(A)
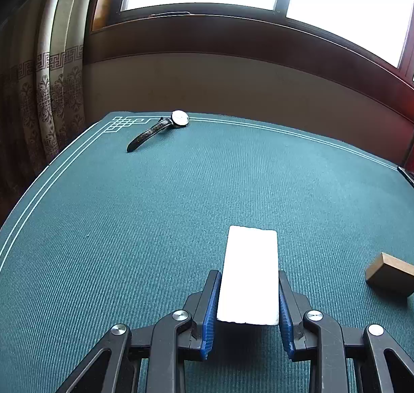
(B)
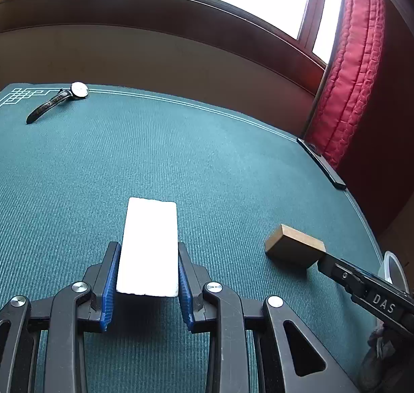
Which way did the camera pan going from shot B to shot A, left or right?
Left.

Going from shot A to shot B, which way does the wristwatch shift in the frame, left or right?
Left.

